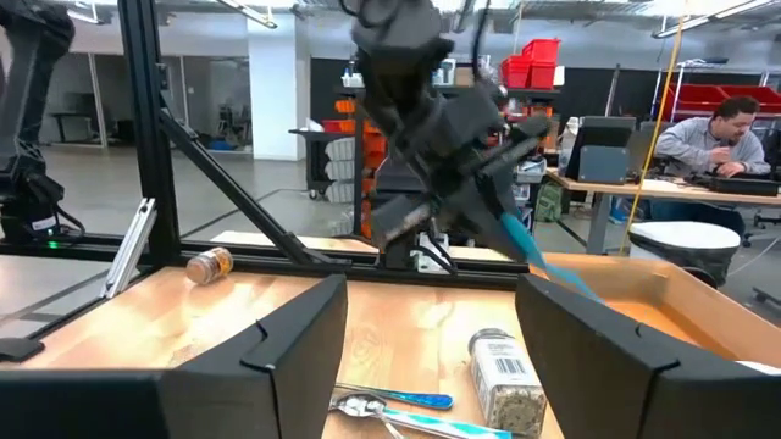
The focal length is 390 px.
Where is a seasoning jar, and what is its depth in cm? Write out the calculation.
Position in the image: (210, 266)
Opposite edges: (202, 252), (215, 278)
Span in pixels = sqrt((215 - 202)**2 + (278 - 252)**2) = 29 px
True span ~ 4.1 cm
Distance = focal length * true span / span in pixels = 390 * 4.1 / 29 = 55.1 cm
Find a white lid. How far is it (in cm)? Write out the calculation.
Position in the image: (679, 233)
Opposite edges: (635, 235), (737, 235)
Span in pixels = 737 - 635 = 102 px
True span ~ 48.6 cm
Distance = focal length * true span / span in pixels = 390 * 48.6 / 102 = 185.8 cm
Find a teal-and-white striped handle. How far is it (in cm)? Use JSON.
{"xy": [410, 420], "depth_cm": 30.9}
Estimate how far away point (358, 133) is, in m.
2.52
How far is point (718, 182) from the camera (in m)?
1.98
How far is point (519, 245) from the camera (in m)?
0.32
